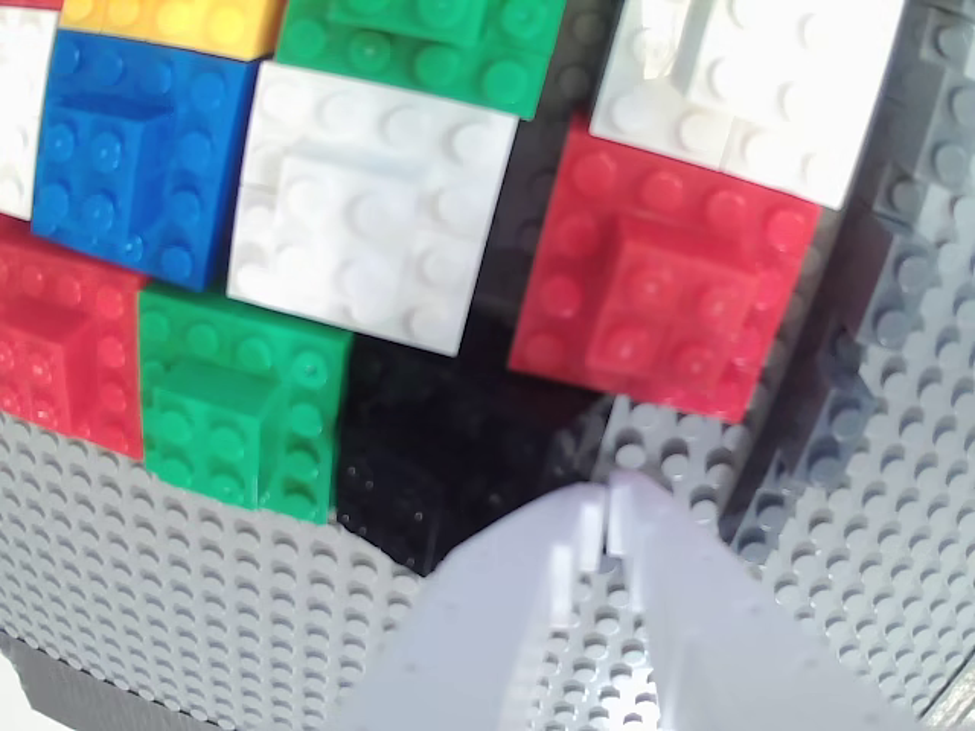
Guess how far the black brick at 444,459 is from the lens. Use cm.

Roughly 11.1 cm.

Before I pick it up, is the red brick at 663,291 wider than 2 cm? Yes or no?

yes

